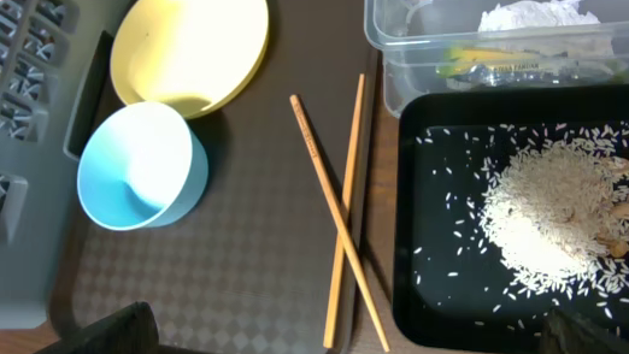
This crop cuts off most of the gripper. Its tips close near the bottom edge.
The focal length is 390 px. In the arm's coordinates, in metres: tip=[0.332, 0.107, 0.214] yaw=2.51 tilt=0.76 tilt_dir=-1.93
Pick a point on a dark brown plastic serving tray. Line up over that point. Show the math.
Dark brown plastic serving tray: pixel (447, 318)
Where the gripper would land: (415, 323)
Offset right in the picture ≈ 0.024 m
Offset up in the picture ≈ 0.004 m
Picture right, in the arm's axes = (cos(yaw), sin(yaw)) = (cos(2.51), sin(2.51)) = (-0.807, 0.590)
Picture up, in the arm's axes = (-sin(yaw), cos(yaw)) = (-0.590, -0.807)
Move = offset right × picture right + offset up × picture up = 0.024 × (-0.807, 0.590) + 0.004 × (-0.590, -0.807) = (-0.022, 0.011) m
New position = tip + move = (0.332, 0.107) + (-0.022, 0.011) = (0.310, 0.118) m
Length of the move = √((-0.022)² + 0.011²) = 0.025 m
Already lined up (within 0.02 m)? 0.025 ≥ 0.02, so no
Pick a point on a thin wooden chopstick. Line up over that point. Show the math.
Thin wooden chopstick: pixel (327, 187)
Where the gripper would land: (415, 323)
Offset right in the picture ≈ -0.069 m
Offset up in the picture ≈ 0.110 m
Picture right, in the arm's axes = (cos(yaw), sin(yaw)) = (cos(2.51), sin(2.51)) = (-0.807, 0.590)
Picture up, in the arm's axes = (-sin(yaw), cos(yaw)) = (-0.590, -0.807)
Move = offset right × picture right + offset up × picture up = -0.069 × (-0.807, 0.590) + 0.110 × (-0.590, -0.807) = (-0.009, -0.129) m
New position = tip + move = (0.332, 0.107) + (-0.009, -0.129) = (0.323, -0.022) m
Length of the move = √((-0.009)² + (-0.129)²) = 0.129 m
Already lined up (within 0.02 m)? 0.129 ≥ 0.02, so no
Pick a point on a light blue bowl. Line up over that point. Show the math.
Light blue bowl: pixel (142, 178)
Where the gripper would land: (415, 323)
Offset right in the picture ≈ -0.264 m
Offset up in the picture ≈ 0.134 m
Picture right, in the arm's axes = (cos(yaw), sin(yaw)) = (cos(2.51), sin(2.51)) = (-0.807, 0.590)
Picture up, in the arm's axes = (-sin(yaw), cos(yaw)) = (-0.590, -0.807)
Move = offset right × picture right + offset up × picture up = -0.264 × (-0.807, 0.590) + 0.134 × (-0.590, -0.807) = (0.134, -0.264) m
New position = tip + move = (0.332, 0.107) + (0.134, -0.264) = (0.466, -0.157) m
Length of the move = √(0.134² + (-0.264)²) = 0.296 m
Already lined up (within 0.02 m)? 0.296 ≥ 0.02, so no
